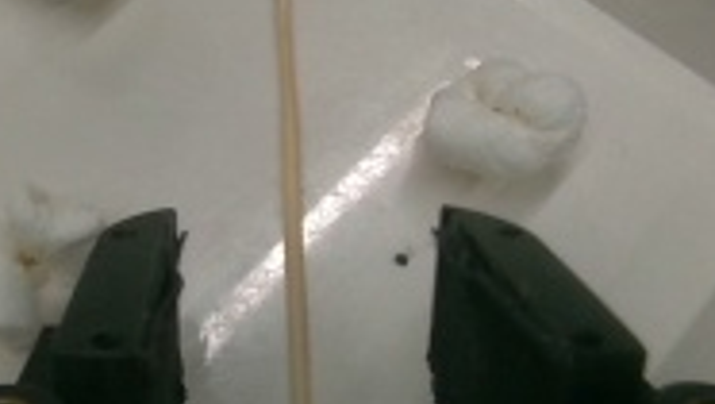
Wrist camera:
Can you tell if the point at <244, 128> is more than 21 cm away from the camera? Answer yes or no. No
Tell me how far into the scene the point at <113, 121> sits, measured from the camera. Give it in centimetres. 13.6 cm
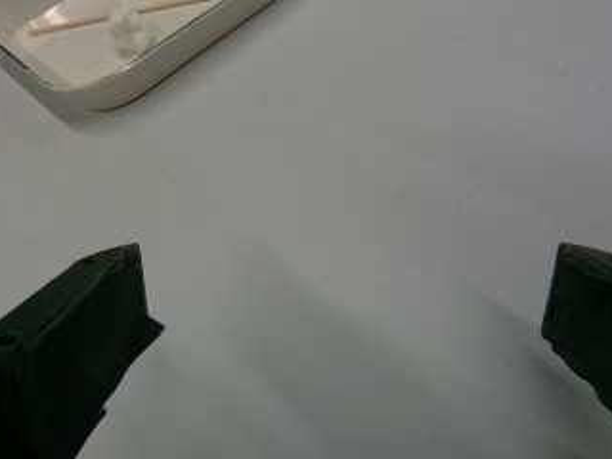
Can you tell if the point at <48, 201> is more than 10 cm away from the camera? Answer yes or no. Yes
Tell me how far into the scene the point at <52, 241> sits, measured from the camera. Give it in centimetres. 15.4 cm
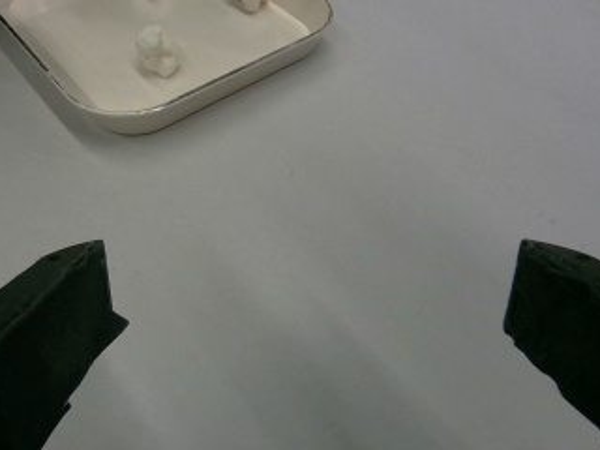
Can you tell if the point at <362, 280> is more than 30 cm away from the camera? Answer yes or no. No
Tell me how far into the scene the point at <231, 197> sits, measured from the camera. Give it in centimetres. 16.9 cm
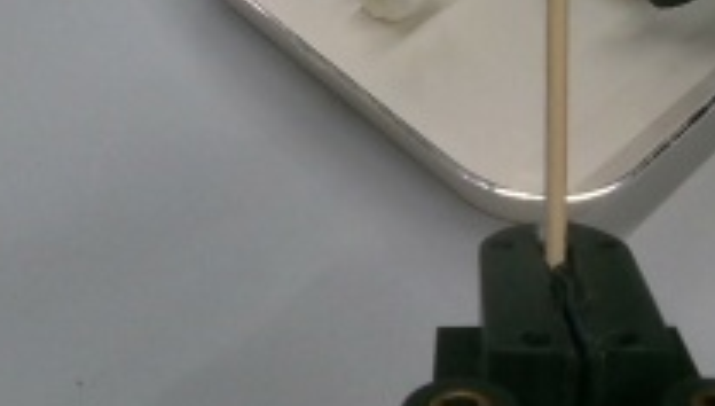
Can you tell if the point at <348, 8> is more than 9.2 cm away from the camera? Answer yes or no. Yes
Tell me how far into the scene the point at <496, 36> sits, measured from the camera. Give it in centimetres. 21.3 cm
